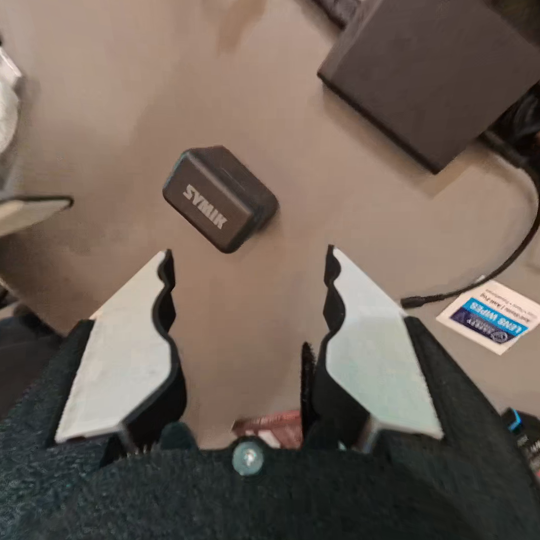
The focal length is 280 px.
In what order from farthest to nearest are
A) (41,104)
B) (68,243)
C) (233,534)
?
(68,243) → (41,104) → (233,534)

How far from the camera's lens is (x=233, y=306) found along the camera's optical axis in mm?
318

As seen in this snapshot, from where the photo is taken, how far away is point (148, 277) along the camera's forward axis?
105mm

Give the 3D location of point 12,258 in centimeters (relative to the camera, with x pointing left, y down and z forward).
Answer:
(39.8, -1.7, 40.6)

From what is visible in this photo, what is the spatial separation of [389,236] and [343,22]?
145mm

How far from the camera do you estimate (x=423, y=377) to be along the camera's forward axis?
7.3cm

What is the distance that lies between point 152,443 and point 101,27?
1.038ft

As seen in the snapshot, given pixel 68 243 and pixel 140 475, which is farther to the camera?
pixel 68 243

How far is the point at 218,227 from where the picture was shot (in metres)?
0.21

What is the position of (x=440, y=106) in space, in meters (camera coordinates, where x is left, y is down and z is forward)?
(-0.097, -0.094, 0.173)

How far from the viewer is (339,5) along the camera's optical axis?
6.86 inches

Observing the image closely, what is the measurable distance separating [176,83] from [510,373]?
1.233 ft

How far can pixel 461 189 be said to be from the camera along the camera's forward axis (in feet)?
0.69

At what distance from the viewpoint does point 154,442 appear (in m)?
0.07

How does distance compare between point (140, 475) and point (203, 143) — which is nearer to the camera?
point (140, 475)

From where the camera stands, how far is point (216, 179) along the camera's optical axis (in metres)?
0.20

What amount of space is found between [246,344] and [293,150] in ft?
0.72

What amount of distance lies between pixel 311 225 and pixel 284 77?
11.3 cm

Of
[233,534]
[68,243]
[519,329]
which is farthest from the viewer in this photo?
[68,243]

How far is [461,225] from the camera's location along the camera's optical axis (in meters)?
0.22

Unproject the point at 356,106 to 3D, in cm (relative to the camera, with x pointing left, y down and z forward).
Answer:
(-5.3, -10.2, 18.6)

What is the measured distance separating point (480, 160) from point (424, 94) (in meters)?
0.06

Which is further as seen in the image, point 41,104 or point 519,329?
point 41,104
